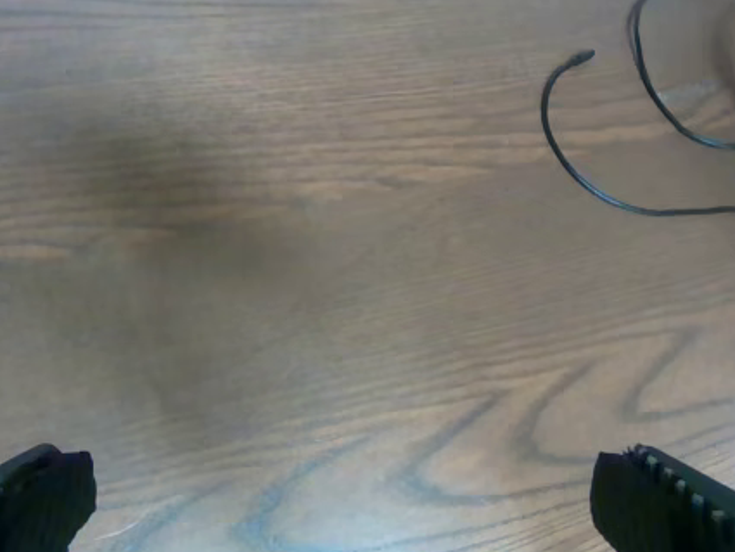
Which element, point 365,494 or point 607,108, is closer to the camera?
point 365,494

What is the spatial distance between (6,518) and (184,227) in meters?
0.36

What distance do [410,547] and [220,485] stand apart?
0.447ft

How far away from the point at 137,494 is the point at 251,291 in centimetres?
15.5

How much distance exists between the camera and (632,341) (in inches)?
18.71

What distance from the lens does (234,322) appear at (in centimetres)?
40.3

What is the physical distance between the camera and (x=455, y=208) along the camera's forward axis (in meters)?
0.48

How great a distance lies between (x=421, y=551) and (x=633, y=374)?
0.23 metres

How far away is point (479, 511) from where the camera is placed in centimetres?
40.1

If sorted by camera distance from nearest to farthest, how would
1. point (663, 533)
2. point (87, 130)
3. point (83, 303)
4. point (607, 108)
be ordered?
1. point (663, 533)
2. point (83, 303)
3. point (87, 130)
4. point (607, 108)

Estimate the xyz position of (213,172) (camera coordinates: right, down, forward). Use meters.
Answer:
(-0.121, -0.081, 0.437)

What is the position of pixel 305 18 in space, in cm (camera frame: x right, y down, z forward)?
(-5.7, -23.3, 50.6)

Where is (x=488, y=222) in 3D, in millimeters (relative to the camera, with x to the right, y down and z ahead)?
(102, -45, 481)

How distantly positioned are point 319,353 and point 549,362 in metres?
0.18

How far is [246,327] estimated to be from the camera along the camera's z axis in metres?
0.40

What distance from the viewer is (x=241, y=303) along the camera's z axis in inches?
16.09

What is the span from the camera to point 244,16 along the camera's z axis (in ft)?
1.61

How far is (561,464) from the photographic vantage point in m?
0.43

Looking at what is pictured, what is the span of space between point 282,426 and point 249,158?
0.21 metres

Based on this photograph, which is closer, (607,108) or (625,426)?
(625,426)

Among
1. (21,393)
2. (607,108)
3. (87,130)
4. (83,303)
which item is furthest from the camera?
(607,108)

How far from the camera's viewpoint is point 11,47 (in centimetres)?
43.2

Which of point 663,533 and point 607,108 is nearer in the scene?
point 663,533
